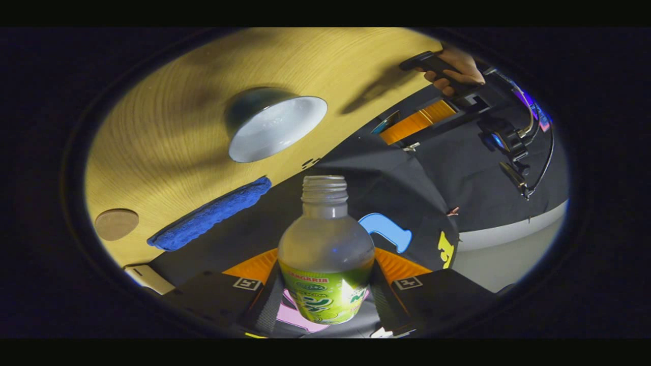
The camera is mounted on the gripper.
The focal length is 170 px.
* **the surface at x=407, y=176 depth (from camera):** 640 mm
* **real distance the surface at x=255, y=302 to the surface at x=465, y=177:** 912 mm
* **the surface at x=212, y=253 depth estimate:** 362 mm
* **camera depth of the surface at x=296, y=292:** 88 mm
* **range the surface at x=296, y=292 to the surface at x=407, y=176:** 679 mm
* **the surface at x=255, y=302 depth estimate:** 53 mm
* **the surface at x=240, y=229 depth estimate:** 450 mm
